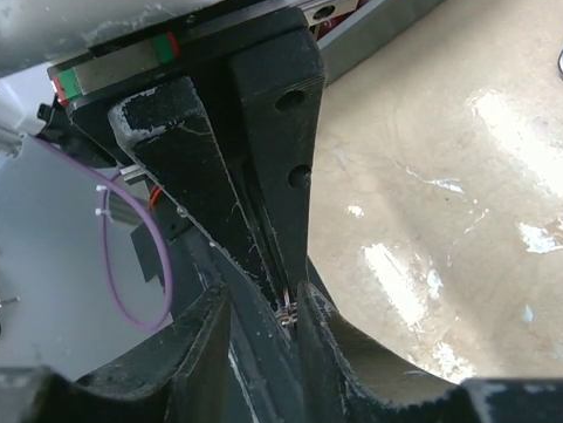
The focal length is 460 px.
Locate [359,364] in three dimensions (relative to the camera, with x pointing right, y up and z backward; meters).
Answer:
(0.014, -0.027, -0.080)

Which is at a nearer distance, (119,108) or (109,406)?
(109,406)

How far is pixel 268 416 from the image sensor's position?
356 millimetres

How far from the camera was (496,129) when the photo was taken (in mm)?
326

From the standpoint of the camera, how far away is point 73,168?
60.8 cm

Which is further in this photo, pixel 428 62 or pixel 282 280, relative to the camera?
pixel 428 62

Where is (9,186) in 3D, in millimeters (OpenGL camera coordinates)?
(-422, 38, -698)

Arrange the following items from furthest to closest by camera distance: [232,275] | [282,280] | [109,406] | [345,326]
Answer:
1. [232,275]
2. [282,280]
3. [345,326]
4. [109,406]

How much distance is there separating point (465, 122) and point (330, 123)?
0.112 m

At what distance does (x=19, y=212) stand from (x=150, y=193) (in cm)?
29.4

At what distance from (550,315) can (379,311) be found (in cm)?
10.8

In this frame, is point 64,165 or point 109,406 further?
point 64,165

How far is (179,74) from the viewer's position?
107mm

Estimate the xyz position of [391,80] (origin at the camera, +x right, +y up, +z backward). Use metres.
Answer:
(0.089, 0.106, -0.382)

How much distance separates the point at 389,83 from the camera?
382mm

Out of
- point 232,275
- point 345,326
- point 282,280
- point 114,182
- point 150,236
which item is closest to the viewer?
point 345,326

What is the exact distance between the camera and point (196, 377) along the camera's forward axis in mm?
79

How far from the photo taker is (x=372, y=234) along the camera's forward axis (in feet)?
1.165

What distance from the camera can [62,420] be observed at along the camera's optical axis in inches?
1.44

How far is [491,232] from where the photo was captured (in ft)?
1.015

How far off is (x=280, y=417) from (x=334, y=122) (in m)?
0.247

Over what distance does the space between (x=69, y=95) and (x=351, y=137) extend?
0.306 m

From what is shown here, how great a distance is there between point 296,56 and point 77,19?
0.056m
